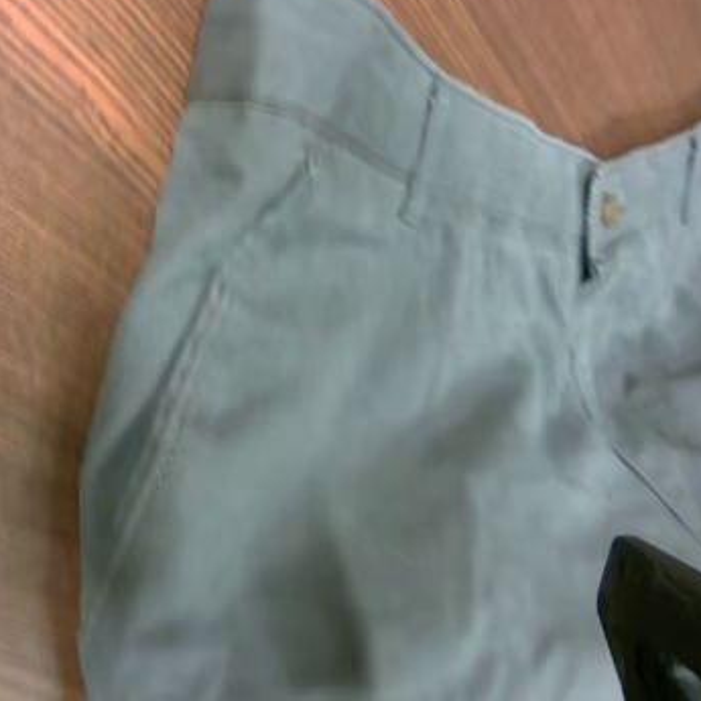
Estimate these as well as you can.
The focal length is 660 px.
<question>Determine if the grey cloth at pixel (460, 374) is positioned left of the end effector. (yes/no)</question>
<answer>no</answer>
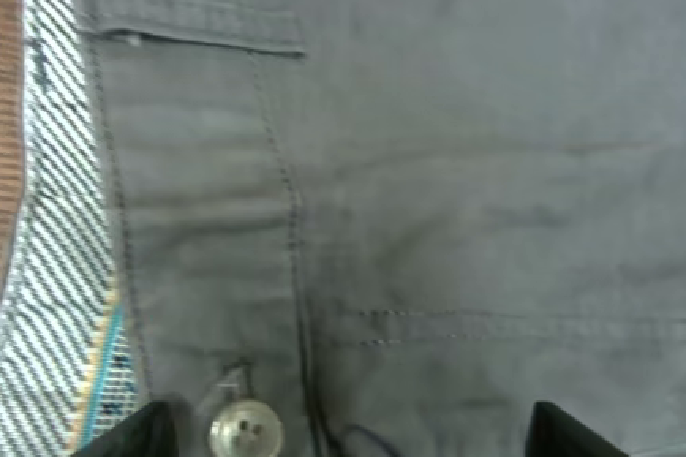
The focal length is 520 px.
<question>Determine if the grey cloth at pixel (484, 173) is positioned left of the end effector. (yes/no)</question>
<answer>no</answer>
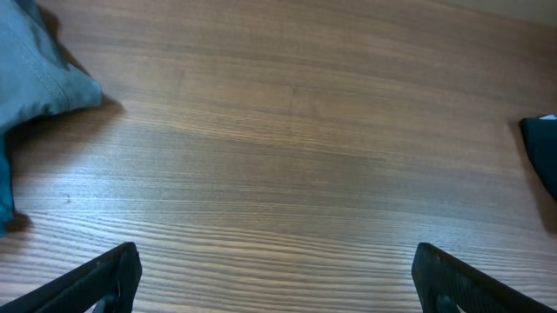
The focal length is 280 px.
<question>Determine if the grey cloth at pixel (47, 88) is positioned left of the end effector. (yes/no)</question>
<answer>yes</answer>
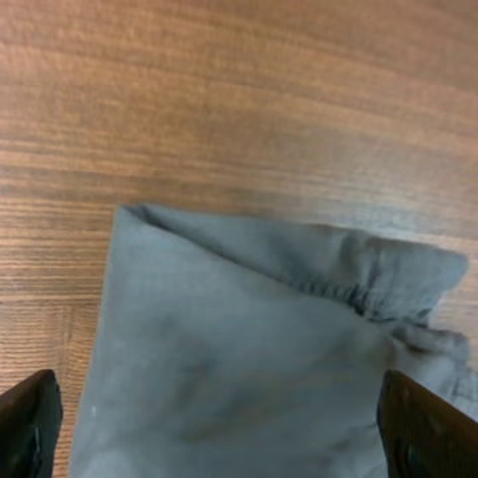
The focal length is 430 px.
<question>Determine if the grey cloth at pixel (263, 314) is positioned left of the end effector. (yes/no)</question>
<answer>no</answer>
